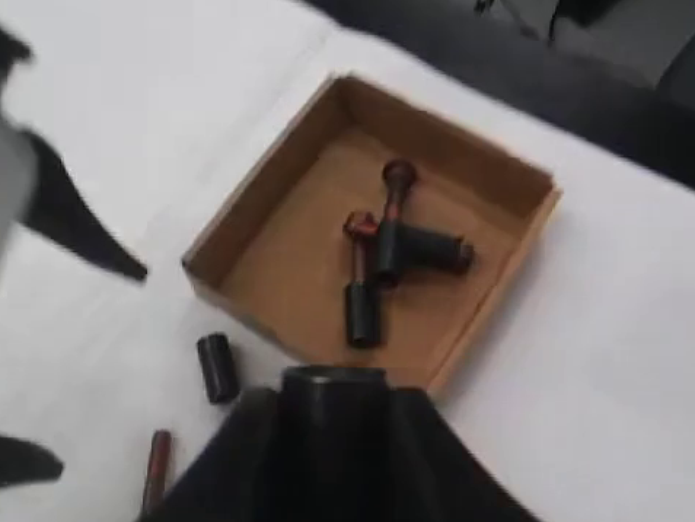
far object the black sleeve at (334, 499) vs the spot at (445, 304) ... the spot at (445, 304)
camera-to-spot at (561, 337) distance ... 0.40 m
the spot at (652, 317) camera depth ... 0.41 m
